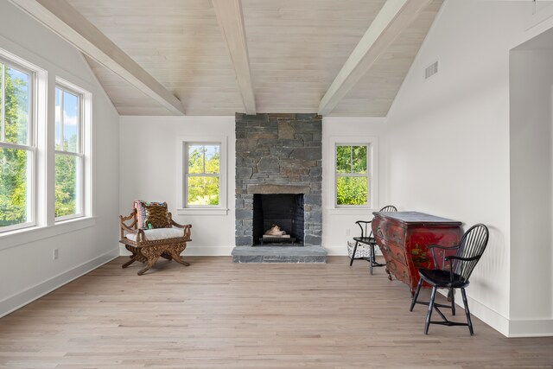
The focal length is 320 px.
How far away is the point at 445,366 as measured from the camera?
2248 millimetres

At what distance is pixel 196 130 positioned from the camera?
18.0 ft

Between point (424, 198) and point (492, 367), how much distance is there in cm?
221

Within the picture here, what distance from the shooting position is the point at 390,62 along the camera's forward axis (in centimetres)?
445

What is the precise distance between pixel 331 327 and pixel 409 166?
2.75 m

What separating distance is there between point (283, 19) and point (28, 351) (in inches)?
160

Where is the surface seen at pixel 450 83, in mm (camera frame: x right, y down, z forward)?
(1945, -1129, 3521)

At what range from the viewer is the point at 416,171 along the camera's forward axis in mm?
4340

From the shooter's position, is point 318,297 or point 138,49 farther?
point 138,49

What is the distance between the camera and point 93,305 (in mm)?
3305

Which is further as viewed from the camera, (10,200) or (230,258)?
(230,258)

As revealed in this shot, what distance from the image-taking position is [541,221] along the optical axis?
2643 millimetres

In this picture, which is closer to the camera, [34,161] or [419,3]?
[419,3]

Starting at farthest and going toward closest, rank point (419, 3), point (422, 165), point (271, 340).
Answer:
point (422, 165)
point (271, 340)
point (419, 3)

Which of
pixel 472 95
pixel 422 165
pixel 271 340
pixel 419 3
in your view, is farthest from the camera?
pixel 422 165

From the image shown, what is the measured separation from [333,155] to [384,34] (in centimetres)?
314

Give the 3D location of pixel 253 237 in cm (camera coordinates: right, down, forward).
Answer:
(-40, 93, 555)

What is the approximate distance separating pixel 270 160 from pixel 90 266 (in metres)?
3.18

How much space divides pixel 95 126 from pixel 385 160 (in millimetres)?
4697

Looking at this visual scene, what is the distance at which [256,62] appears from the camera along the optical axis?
443 centimetres

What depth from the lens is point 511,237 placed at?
265 cm

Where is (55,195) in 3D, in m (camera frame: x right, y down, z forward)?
(-2.80, 0.14, 4.00)

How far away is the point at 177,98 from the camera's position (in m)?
5.03
